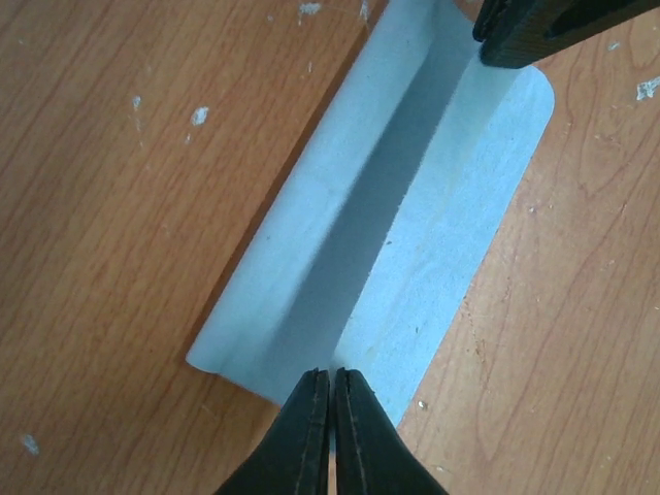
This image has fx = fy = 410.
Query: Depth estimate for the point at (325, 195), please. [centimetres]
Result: 12.2 cm
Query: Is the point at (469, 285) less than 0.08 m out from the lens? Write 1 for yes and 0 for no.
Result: 0
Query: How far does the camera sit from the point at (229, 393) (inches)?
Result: 4.6 in
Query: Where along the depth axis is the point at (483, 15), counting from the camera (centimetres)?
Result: 10.9 cm
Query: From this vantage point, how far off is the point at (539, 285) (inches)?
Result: 5.3 in
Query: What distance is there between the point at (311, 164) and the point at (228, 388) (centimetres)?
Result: 7.1 cm
